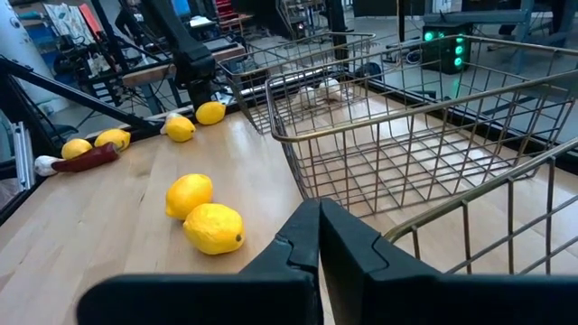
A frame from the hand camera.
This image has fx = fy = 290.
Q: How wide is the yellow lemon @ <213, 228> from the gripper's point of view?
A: around 6.2 cm
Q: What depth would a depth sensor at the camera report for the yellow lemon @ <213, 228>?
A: around 28.5 cm
